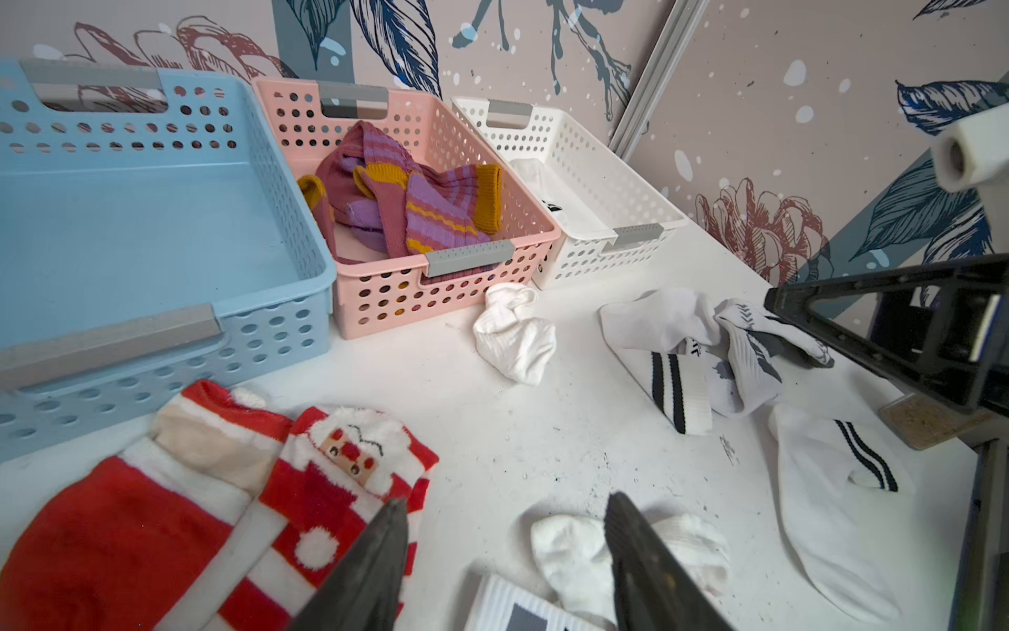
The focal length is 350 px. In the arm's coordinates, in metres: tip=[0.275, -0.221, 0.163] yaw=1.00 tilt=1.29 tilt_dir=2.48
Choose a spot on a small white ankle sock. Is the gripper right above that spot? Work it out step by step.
Small white ankle sock: pixel (573, 551)
Spot straight below the gripper: (425, 610)
Gap right in the image ≈ 0.082 m
Gap up in the image ≈ 0.025 m
Image right, in the arm's axes = (cos(yaw), sin(yaw)) = (cos(1.00), sin(1.00)) = (0.540, 0.841)
Image up, in the arm's axes = (-sin(yaw), cos(yaw)) = (-0.841, 0.540)
Move = gap right * image right + gap up * image up = 0.082 * (0.540, 0.841) + 0.025 * (-0.841, 0.540) = (0.023, 0.082) m
Target = tip + move = (0.275, -0.221) + (0.023, 0.082) = (0.298, -0.139) m
Distance to move = sqrt(0.023^2 + 0.082^2) = 0.085 m
Lined up (within 0.02 m)? 0.085 >= 0.02, so no
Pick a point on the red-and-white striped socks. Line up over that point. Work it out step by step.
Red-and-white striped socks: pixel (328, 481)
Spot straight below the gripper: (425, 610)
Gap right in the image ≈ -0.066 m
Gap up in the image ≈ 0.047 m
Image right, in the arm's axes = (cos(yaw), sin(yaw)) = (cos(1.00), sin(1.00)) = (0.540, 0.841)
Image up, in the arm's axes = (-sin(yaw), cos(yaw)) = (-0.841, 0.540)
Move = gap right * image right + gap up * image up = -0.066 * (0.540, 0.841) + 0.047 * (-0.841, 0.540) = (-0.075, -0.030) m
Target = tip + move = (0.275, -0.221) + (-0.075, -0.030) = (0.200, -0.251) m
Distance to move = sqrt((-0.075)^2 + (-0.030)^2) = 0.081 m
Lined up to begin with (within 0.02 m)? 0.081 >= 0.02, so no
